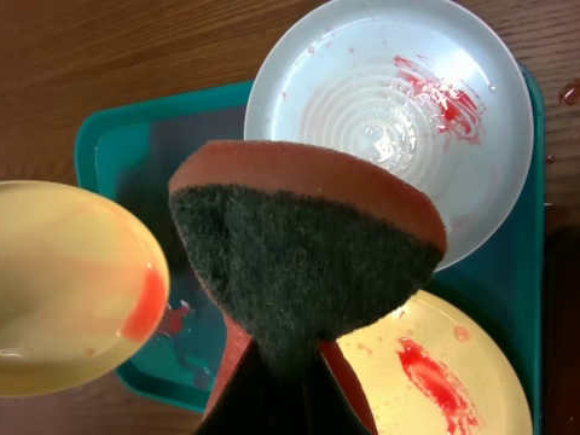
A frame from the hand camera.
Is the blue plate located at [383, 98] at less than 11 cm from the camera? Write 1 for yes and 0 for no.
0
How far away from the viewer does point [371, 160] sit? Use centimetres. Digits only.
27.8
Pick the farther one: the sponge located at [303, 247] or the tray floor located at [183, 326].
tray floor
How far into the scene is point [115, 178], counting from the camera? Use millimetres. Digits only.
406
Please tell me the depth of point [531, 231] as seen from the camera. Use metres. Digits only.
0.245
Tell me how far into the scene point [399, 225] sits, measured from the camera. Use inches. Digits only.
3.0
